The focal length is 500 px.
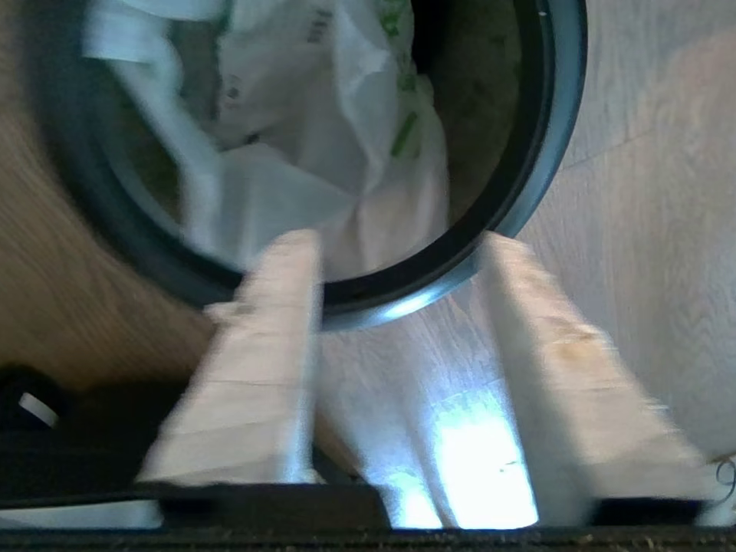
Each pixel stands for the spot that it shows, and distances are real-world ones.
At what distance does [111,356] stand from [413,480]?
0.55 m

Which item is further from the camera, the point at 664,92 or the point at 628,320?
the point at 628,320

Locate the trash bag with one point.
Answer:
(317,138)

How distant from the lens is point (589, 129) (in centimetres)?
58.3

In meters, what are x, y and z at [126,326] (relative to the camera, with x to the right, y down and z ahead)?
(-0.292, 0.061, 0.590)

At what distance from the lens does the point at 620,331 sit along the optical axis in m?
0.77

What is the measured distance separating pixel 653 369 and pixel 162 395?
76.9cm

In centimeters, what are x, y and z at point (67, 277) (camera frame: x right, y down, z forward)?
(-33.3, 0.1, 54.1)

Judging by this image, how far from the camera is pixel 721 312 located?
2.646 ft

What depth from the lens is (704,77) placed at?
0.57 metres

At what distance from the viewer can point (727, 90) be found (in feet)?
1.92

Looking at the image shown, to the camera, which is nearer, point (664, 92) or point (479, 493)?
point (664, 92)

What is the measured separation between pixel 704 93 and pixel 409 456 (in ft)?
2.19

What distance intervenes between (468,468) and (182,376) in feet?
1.79

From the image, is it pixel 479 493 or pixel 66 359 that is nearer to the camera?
pixel 66 359

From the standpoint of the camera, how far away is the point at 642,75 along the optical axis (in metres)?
0.56

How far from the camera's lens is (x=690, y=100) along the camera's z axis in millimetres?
583

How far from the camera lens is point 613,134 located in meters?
0.59
